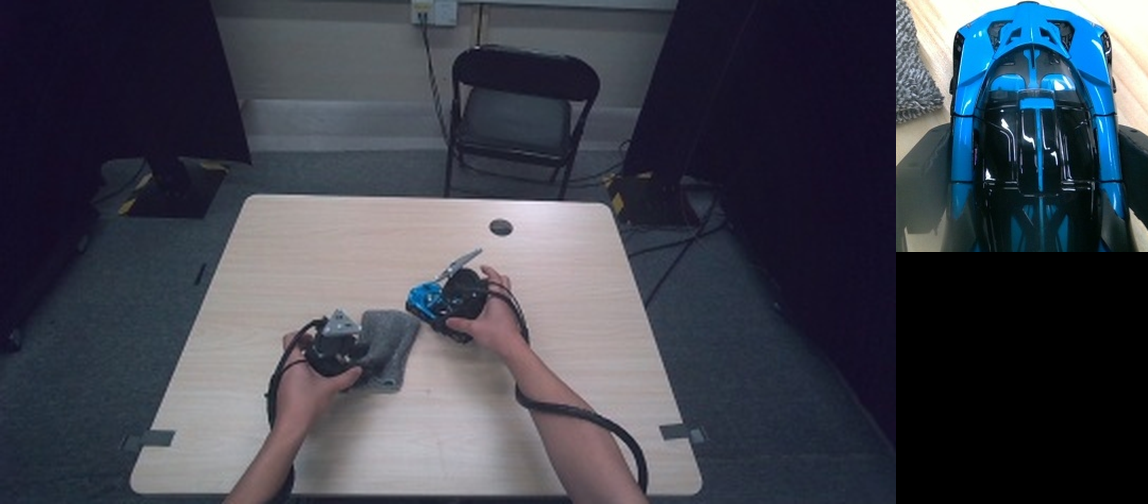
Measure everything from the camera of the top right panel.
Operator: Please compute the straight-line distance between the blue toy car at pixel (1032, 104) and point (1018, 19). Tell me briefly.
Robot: roughly 35 millimeters
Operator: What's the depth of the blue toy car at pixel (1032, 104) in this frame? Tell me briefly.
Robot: Around 77 millimeters.
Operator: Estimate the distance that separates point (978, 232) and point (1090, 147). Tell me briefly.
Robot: 44 millimeters
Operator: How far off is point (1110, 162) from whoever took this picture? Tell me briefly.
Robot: Roughly 76 millimeters.
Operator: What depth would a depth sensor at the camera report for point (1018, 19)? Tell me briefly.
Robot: Point (1018, 19) sits about 87 millimeters away.
